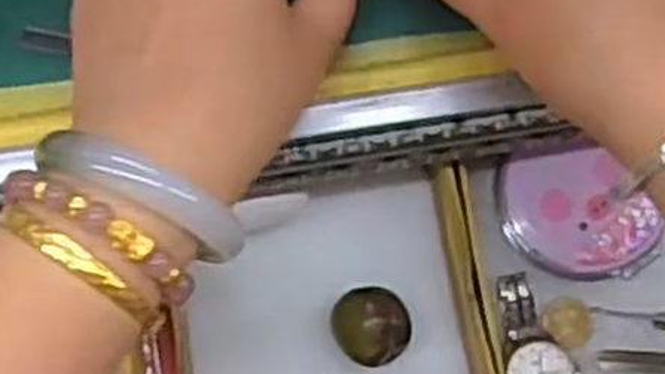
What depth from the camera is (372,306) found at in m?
0.41

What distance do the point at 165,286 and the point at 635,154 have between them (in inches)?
5.31

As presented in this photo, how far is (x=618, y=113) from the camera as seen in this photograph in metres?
0.30

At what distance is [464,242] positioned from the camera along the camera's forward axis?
0.42m

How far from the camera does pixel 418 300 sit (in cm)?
43.4

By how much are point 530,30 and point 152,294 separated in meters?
0.13

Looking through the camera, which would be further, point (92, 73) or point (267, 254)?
point (267, 254)

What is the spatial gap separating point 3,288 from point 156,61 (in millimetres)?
72

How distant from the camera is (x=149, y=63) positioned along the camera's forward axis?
0.29 m

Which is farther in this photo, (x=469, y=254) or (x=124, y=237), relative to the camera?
(x=469, y=254)

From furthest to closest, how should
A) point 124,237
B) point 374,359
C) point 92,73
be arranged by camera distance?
point 374,359 > point 92,73 > point 124,237

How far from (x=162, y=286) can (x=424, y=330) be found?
0.17 metres

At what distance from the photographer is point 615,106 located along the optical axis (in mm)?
298

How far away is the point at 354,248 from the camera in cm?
43.8

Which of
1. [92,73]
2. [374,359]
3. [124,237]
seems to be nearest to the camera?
[124,237]

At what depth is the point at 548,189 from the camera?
43.1 centimetres

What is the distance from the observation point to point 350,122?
1.187ft

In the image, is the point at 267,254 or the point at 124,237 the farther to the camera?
the point at 267,254

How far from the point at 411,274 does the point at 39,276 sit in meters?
0.20

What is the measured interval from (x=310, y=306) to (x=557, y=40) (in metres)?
0.17

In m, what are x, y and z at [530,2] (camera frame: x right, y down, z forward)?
(0.056, -0.053, 0.305)

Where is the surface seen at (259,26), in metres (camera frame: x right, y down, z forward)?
(-0.020, -0.045, 0.297)

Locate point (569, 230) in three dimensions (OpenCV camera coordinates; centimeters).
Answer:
(9.5, 1.7, 43.1)
